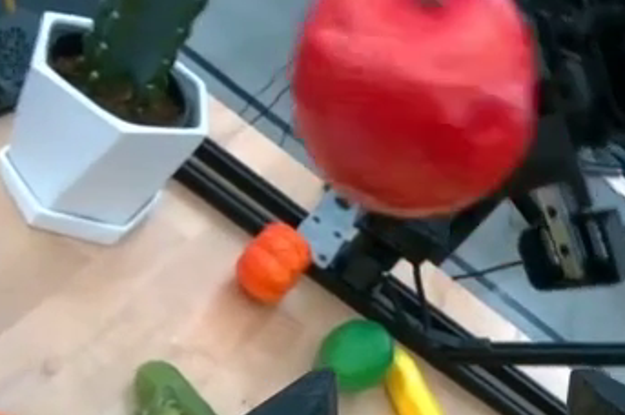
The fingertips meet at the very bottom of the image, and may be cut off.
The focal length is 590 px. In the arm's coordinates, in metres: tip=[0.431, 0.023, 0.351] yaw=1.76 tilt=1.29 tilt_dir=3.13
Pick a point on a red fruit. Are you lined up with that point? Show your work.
Red fruit: at (416, 82)
Going straight down, the gripper lands: below the picture
Gap right in the picture ≈ -0.019 m
Gap up in the picture ≈ 0.088 m
Picture right, in the arm's axes = (cos(yaw), sin(yaw)) = (cos(1.76), sin(1.76)) = (-0.188, 0.982)
Picture up, in the arm's axes = (-sin(yaw), cos(yaw)) = (-0.982, -0.188)
Move = gap right * picture right + gap up * picture up = -0.019 * (-0.188, 0.982) + 0.088 * (-0.982, -0.188) = (-0.083, -0.035) m
New position = tip + move = (0.431, 0.023) + (-0.083, -0.035) = (0.348, -0.012) m
Length of the move = sqrt((-0.083)^2 + (-0.035)^2) = 0.090 m
Lined up (within 0.02 m)? 0.090 >= 0.02, so no
